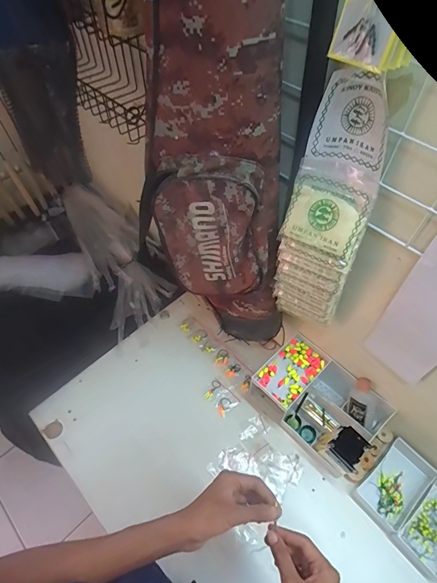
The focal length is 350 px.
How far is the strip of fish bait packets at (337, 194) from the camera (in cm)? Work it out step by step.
Edge pixels: (371, 72), (294, 316)
Physical size ≈ 33.7 cm
Apparent size = √((371 − 294)² + (316 − 72)²) = 256 px
Distance = focal length × physical size ÷ apparent size = 350 × 33.7 ÷ 256 = 46.1 cm
